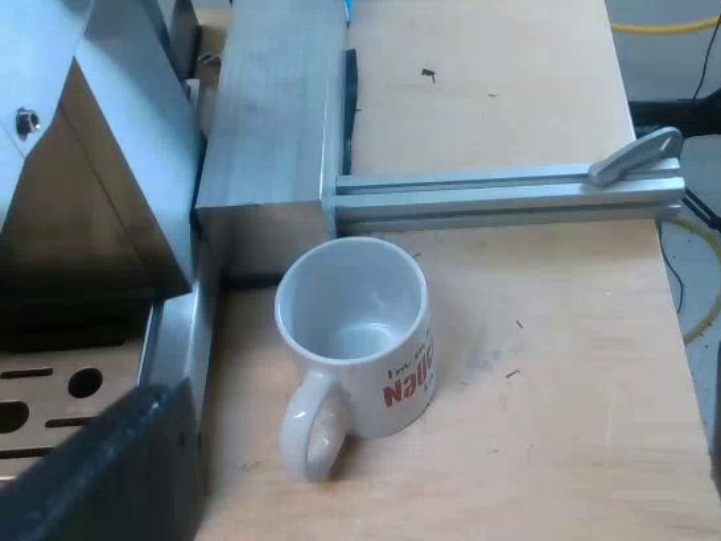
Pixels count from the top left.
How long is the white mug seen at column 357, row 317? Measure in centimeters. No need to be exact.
12 centimeters
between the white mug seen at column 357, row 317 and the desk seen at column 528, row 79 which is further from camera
The desk
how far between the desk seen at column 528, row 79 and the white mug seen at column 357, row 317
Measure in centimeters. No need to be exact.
28 centimeters
